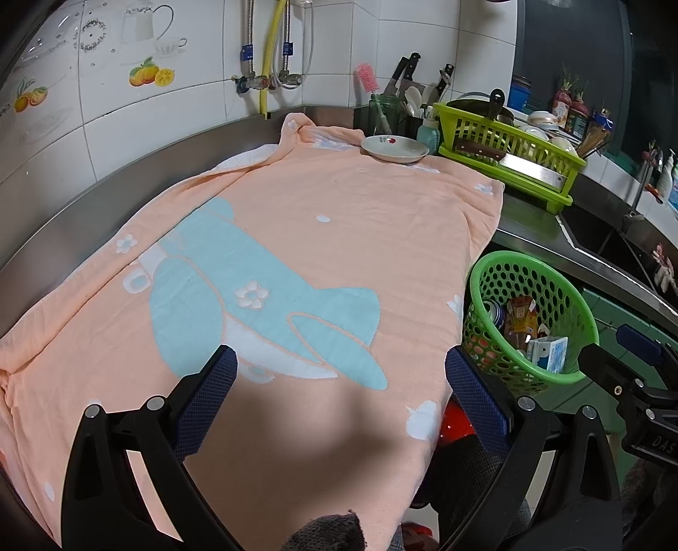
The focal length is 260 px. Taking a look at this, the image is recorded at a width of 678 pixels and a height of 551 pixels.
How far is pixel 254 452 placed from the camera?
0.154 meters

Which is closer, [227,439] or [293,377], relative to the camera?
[227,439]

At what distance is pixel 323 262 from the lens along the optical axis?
0.313 m

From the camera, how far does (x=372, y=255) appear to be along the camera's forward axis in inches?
12.81

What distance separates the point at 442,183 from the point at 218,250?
17.71 inches

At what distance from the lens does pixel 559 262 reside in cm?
38.3

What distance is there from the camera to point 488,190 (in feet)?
1.638

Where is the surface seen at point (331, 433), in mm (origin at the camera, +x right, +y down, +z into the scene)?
(-8, 120, 171)

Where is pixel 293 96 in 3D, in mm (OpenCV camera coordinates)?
(-145, -537, 646)

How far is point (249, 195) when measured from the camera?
17.23 inches

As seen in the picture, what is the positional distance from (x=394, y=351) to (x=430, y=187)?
37.9 cm

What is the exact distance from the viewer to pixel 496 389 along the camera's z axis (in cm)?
7.5

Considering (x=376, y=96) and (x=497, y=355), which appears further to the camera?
(x=376, y=96)

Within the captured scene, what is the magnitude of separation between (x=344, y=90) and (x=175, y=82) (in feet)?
1.600

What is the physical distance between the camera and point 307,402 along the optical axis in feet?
0.624

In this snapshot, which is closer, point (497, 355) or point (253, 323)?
point (253, 323)

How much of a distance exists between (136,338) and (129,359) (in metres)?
0.027

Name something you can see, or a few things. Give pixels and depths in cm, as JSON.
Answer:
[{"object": "round green perforated basket", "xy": [564, 293], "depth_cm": 36.6}, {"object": "small white dish", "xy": [394, 148], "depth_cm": 65.0}, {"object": "peach towel", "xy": [318, 237], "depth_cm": 34.8}]
